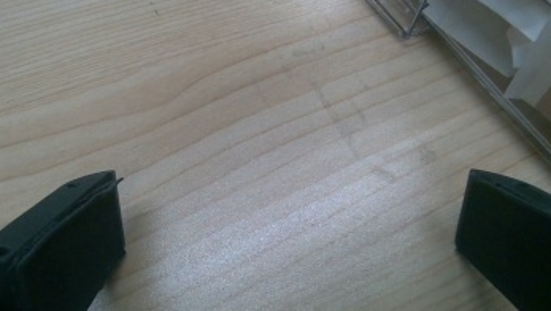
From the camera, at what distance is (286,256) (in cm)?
10.5

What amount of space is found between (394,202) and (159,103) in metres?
0.089

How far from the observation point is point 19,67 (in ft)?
0.417

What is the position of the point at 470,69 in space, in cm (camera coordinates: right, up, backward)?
(7.4, 3.3, -13.7)

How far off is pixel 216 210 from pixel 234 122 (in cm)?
3.2

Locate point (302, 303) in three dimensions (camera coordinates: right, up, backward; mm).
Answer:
(8, -43, -99)

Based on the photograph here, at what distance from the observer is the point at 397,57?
14.0 cm

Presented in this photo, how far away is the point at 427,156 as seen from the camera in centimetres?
12.2

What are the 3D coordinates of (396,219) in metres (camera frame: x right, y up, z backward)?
(0.038, -0.021, -0.112)

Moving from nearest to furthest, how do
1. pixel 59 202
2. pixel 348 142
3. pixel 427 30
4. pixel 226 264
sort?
pixel 59 202
pixel 226 264
pixel 348 142
pixel 427 30

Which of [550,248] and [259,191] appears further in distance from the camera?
[259,191]

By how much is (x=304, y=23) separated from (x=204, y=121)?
0.061 m

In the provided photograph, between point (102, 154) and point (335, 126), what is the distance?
0.269 feet

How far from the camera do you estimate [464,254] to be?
0.327 ft

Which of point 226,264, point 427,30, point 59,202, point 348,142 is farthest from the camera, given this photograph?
point 427,30

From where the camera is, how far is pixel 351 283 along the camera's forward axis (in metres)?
0.103

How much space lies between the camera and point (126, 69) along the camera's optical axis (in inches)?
5.11

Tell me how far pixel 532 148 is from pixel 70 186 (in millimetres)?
146

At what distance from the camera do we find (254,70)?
5.25 inches

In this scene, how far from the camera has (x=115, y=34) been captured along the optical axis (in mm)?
137

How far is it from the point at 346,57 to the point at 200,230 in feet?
0.284

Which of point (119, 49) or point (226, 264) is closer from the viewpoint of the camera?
point (226, 264)
